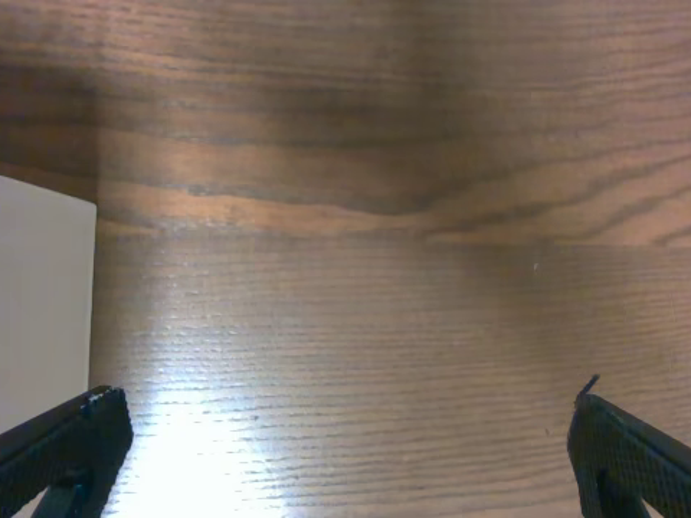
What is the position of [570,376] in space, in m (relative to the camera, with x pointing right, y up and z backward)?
(0.130, -0.068, -0.270)

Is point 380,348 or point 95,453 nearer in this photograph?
point 95,453

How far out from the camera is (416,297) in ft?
0.828

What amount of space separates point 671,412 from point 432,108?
0.763 feet

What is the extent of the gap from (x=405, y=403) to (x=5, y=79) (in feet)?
0.829

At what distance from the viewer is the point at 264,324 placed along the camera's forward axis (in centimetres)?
23.8

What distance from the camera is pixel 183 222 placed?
23.0 centimetres

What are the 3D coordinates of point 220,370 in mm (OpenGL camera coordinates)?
(-62, -56, -234)

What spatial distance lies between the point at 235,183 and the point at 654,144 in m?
0.247

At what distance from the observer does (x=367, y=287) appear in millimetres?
247

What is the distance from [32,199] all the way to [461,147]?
0.662 ft

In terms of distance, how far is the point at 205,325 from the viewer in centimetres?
23.2

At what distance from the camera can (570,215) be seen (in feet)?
0.884

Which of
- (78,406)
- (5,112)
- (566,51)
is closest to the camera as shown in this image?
(78,406)

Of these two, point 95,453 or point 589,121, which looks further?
point 589,121

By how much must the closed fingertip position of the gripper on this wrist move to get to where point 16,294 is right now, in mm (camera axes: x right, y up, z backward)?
(-107, 23, -56)

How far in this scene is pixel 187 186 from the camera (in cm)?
23.0

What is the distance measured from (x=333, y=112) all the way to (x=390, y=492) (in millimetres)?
204

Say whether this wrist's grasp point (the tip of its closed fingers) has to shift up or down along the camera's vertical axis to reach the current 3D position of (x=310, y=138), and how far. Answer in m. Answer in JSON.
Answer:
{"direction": "up", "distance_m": 0.097}

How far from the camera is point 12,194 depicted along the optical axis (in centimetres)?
14.6

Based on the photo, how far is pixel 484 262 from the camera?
259 millimetres

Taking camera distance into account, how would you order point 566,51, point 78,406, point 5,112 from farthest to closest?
point 566,51 > point 5,112 > point 78,406

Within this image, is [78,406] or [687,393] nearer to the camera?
[78,406]

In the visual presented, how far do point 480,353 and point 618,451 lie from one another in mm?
183

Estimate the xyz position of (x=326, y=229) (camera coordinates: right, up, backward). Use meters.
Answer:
(-0.010, 0.015, -0.243)

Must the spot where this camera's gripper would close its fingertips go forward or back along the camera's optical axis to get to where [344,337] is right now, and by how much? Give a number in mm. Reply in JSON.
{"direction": "forward", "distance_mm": 150}

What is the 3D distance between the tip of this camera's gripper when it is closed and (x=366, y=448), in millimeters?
167
